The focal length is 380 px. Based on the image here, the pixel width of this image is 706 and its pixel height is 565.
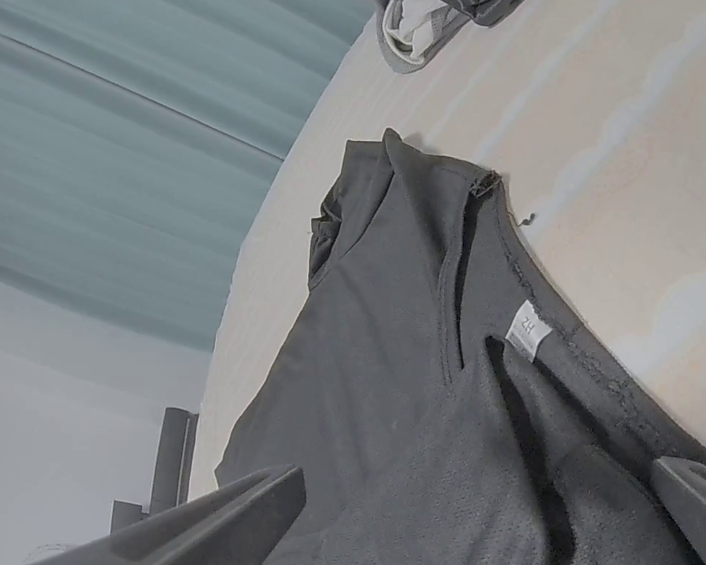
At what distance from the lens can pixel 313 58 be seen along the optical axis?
143.0 centimetres

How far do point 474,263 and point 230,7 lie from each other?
1.63 m

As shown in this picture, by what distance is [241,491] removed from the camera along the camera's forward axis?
0.08 m

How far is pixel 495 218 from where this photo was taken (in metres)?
0.17

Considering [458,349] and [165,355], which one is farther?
[165,355]

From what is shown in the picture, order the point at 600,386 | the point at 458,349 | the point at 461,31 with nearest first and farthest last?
the point at 600,386, the point at 458,349, the point at 461,31

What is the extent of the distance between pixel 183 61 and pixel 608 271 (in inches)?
71.04

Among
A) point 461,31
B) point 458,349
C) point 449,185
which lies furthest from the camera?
point 461,31

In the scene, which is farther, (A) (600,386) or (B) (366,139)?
(B) (366,139)

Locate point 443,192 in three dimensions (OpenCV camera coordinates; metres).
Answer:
(0.051, -0.053, 0.213)

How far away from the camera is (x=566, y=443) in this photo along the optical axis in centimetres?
9.7

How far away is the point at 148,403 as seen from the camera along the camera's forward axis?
7.723ft

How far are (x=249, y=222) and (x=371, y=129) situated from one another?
169.2 centimetres

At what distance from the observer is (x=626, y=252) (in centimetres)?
10.3

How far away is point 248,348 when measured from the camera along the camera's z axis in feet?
2.33

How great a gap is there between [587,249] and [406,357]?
0.368 feet

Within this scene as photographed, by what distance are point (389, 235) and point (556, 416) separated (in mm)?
181

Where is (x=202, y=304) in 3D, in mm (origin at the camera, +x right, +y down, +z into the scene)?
(-985, 138, 2491)

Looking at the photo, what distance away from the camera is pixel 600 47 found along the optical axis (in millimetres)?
138

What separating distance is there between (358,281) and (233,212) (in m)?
1.85

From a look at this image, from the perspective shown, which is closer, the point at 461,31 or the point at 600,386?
the point at 600,386

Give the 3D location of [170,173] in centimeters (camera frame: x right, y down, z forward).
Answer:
(-91.1, -51.6, 181.4)

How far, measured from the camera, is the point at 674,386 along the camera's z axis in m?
0.08
